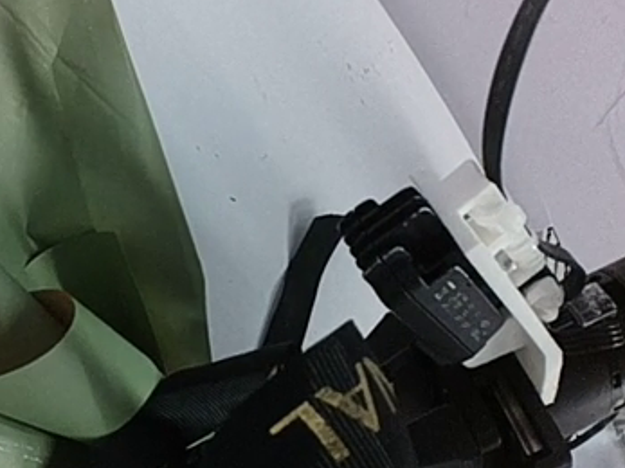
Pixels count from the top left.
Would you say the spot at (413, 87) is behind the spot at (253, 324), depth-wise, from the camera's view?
yep

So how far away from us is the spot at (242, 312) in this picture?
Estimated at 309 mm.

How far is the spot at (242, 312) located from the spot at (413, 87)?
~365 mm

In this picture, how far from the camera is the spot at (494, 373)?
That's 200 mm.

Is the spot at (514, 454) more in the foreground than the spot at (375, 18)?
yep

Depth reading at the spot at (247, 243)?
The camera is 329 mm from the spot at (247, 243).

